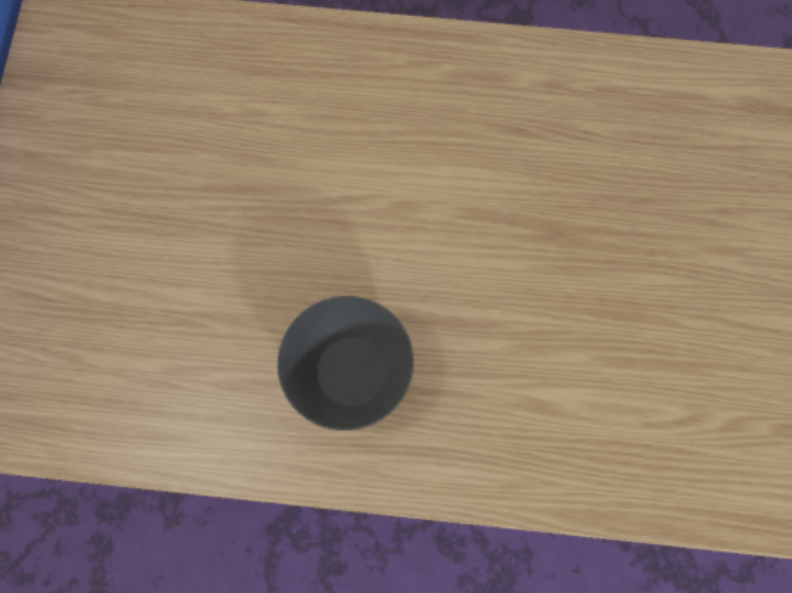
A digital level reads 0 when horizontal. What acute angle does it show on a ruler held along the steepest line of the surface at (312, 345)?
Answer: approximately 57°
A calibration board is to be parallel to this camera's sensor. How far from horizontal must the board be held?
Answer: approximately 16°
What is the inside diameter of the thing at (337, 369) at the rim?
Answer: approximately 14cm
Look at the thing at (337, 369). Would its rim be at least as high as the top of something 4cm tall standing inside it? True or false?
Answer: true
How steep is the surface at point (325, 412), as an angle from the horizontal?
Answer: approximately 62°
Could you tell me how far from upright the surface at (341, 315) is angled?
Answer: approximately 24°
